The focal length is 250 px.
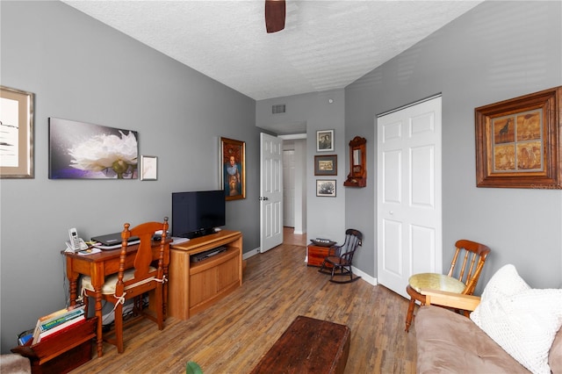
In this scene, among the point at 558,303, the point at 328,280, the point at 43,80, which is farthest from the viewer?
the point at 328,280

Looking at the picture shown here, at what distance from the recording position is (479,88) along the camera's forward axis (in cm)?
211

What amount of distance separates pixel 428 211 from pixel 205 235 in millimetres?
2579

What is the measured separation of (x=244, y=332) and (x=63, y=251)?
1.68 m

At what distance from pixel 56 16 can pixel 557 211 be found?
156 inches

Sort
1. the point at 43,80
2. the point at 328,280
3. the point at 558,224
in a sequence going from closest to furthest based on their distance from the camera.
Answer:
the point at 558,224, the point at 43,80, the point at 328,280

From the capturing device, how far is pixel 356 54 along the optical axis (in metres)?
2.97

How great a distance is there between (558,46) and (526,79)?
225 millimetres

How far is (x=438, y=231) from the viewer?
8.44 feet

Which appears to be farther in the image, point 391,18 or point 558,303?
point 391,18

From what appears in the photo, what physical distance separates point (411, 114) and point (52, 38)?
345 centimetres

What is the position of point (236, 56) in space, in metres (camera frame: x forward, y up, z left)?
(3.04, 1.57, 0.53)

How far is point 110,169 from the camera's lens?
248 centimetres

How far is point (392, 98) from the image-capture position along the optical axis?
3.06m

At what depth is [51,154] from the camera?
6.74 feet

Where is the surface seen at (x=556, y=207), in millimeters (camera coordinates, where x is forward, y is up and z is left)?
(1642, -134, -1787)

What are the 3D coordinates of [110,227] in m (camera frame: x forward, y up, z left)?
(2.48, -0.40, 1.68)

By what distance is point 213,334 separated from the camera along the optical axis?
231 centimetres

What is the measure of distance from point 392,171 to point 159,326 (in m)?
3.03

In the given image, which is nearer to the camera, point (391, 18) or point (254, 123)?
point (391, 18)

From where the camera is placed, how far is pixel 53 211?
208 cm

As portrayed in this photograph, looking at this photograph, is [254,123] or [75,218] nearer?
[75,218]

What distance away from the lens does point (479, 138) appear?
2.09 m
